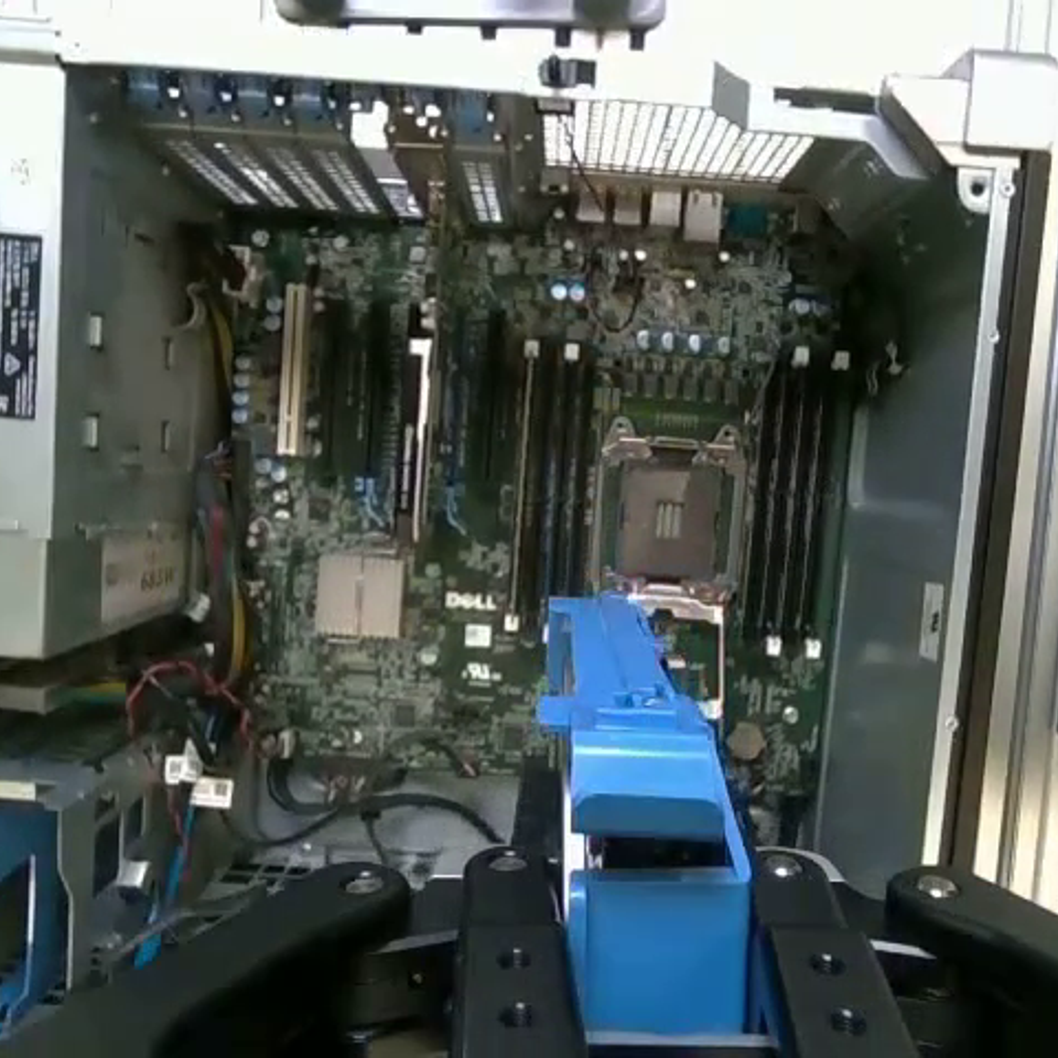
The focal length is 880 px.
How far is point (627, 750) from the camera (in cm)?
12.2
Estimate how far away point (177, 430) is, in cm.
40.9
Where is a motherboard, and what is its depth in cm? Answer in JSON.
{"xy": [488, 424], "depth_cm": 45.2}
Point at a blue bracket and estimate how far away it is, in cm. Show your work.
Position in the image: (660, 937)
Opposite edges: (571, 825), (730, 804)
Size in the image = sqrt((730 - 571)**2 + (825 - 804)**2) = 160 px
Actual size ~ 2.1 cm
Distance = focal length * actual size / size in the image = 880 * 2.1 / 160 = 11.6 cm
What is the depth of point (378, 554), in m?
0.46
